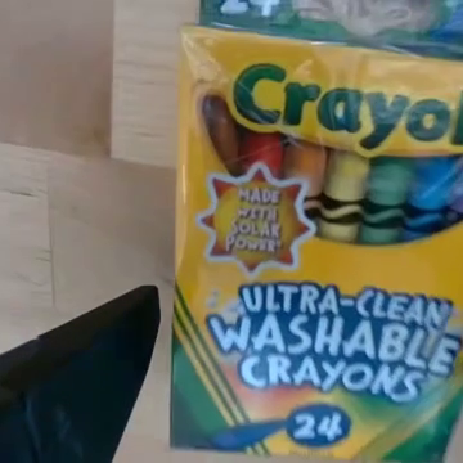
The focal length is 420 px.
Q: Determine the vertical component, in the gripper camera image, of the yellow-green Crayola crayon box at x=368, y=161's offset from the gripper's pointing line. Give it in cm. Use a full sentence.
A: In the gripper's frame, the yellow-green Crayola crayon box sits relative to its pointing line, up or down, at 4.1 centimetres up.
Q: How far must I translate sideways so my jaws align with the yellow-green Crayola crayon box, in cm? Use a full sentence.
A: Seen from the wrist camera, the yellow-green Crayola crayon box is offset from the fingertips by 0.6 centimetres right.
